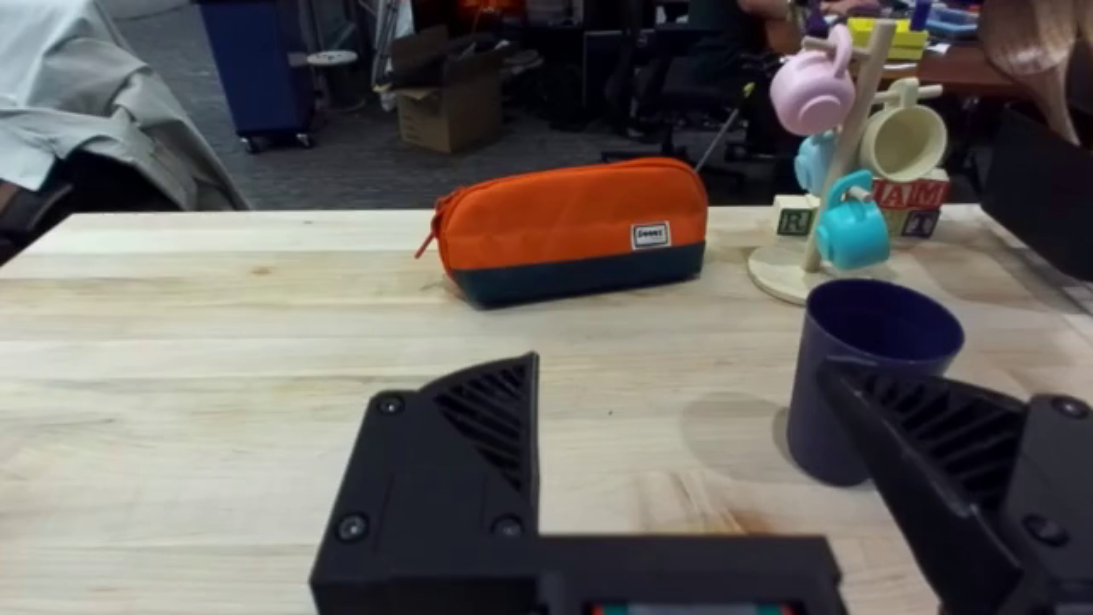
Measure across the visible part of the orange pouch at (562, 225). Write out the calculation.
Real span ≈ 10.5 cm
Opposite edges: (555, 169), (572, 295)
Span in the image = √((572 - 555)² + (295 - 169)²) = 127 px
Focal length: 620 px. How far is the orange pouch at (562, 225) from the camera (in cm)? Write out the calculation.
Depth = focal length · real span / span in the image = 620 · 10.5 / 127 = 51.3 cm
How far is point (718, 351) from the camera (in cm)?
47.1
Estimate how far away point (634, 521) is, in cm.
34.9
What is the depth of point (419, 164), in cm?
332.2
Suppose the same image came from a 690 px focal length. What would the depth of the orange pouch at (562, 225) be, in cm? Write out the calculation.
Depth = focal length · real span / span in the image = 690 · 10.5 / 127 = 57.0 cm
